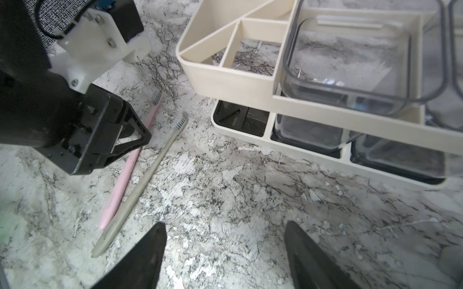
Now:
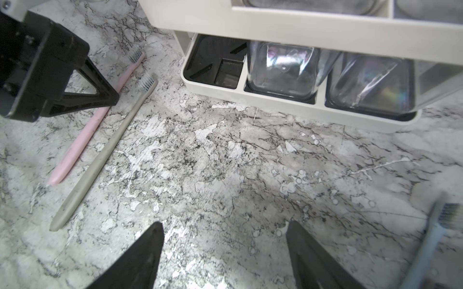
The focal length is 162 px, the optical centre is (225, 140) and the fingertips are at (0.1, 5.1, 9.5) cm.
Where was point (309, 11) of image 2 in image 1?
[338, 107]
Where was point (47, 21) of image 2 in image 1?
[106, 94]
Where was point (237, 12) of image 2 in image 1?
[277, 99]
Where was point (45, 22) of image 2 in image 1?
[104, 95]
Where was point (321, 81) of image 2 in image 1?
[347, 141]
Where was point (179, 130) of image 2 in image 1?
[208, 169]
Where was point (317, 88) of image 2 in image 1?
[343, 145]
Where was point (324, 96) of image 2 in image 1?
[349, 151]
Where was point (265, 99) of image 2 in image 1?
[291, 149]
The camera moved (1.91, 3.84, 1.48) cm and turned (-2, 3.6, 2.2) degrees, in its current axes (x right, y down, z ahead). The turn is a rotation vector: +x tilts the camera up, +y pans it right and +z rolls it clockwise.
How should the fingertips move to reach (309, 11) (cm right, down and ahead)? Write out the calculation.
Same point in image 1: (338, 107)
Lens distortion: small
With the camera's turn undone = (338, 107) rotated by (2, -3.6, -2.2) degrees = (323, 99)
Shift in y = 99 - 11 = 88 px
Pixels from centre = 99 - 140 = -41 px
Depth = (focal length * move down - pixels from centre * move ahead) / shift = (162 * 3.84 - (-41) * 1.48) / 88 = (622.08 - (-60.68)) / 88 = 682.76 / 88 = 7.8 cm
Right of the camera ~ 4.0 cm
Down from the camera ~ -5.8 cm
From the fingertips = (right, down, depth) - fingertips = (4.0, -5.8, 7.8) - (0.1, 5.1, 9.5) = (3.9, -10.9, -1.7) cm
Between the fingers? no
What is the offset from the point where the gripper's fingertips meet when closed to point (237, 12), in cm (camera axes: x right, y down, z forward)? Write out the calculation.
Same point in image 1: (277, 99)
Lens distortion: small
With the camera's turn undone = (277, 99) rotated by (2, -3.6, -2.2) degrees = (265, 92)
Shift in y = 92 - 12 = 80 px
Pixels from centre = 92 - 140 = -48 px
Depth = (focal length * move down - pixels from centre * move ahead) / shift = (162 * 3.84 - (-48) * 1.48) / 80 = (622.08 - (-71.04)) / 80 = 693.12 / 80 = 8.7 cm
Right of the camera ~ 0.6 cm
Down from the camera ~ -6.4 cm
From the fingertips = (right, down, depth) - fingertips = (0.6, -6.4, 8.7) - (0.1, 5.1, 9.5) = (0.5, -11.5, -0.8) cm
Between the fingers? no
